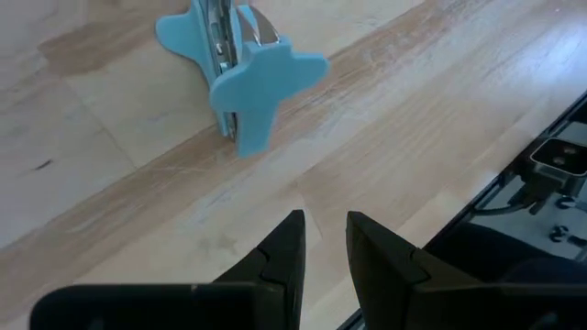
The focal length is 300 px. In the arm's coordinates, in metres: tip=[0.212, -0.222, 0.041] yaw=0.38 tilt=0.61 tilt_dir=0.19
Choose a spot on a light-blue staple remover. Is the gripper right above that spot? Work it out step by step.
Light-blue staple remover: at (239, 65)
Going straight down, the gripper lands at: (264, 173)
Offset right in the picture: about -0.023 m
Offset up in the picture: about 0.055 m
Picture right, in the arm's axes = (cos(yaw), sin(yaw)) = (cos(0.38), sin(0.38)) = (0.929, 0.371)
Picture up, in the arm's axes = (-sin(yaw), cos(yaw)) = (-0.371, 0.929)
Move = offset right * picture right + offset up * picture up = -0.023 * (0.929, 0.371) + 0.055 * (-0.371, 0.929) = (-0.042, 0.043) m
Goal = tip + move = (0.212, -0.222) + (-0.042, 0.043) = (0.170, -0.179) m
Length of the move = sqrt((-0.042)^2 + 0.043^2) = 0.060 m
Lined up (within 0.02 m)? 0.060 >= 0.02, so no
